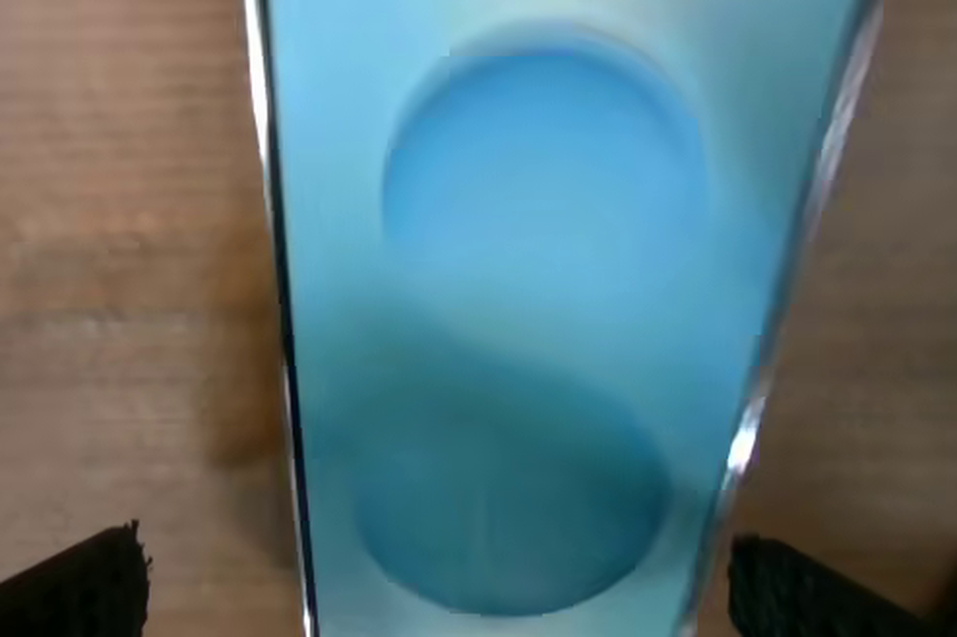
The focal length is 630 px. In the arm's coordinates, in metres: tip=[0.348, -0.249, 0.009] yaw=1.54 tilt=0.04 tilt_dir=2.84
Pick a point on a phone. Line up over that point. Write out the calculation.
Phone: pixel (551, 155)
Spot straight below the gripper: (444, 525)
Error right in the picture ≈ 0.013 m
Error up in the picture ≈ 0.059 m
Picture right, in the arm's axes = (cos(yaw), sin(yaw)) = (cos(1.54), sin(1.54)) = (0.031, 1.000)
Picture up, in the arm's axes = (-sin(yaw), cos(yaw)) = (-1.000, 0.031)
Move = error right × picture right + error up × picture up = 0.013 × (0.031, 1.000) + 0.059 × (-1.000, 0.031) = (-0.059, 0.015) m
Target = tip + move = (0.348, -0.249) + (-0.059, 0.015) = (0.289, -0.234) m
Length of the move = √((-0.059)² + 0.015²) = 0.061 m
Already lined up (within 0.02 m)? 0.061 ≥ 0.02, so no
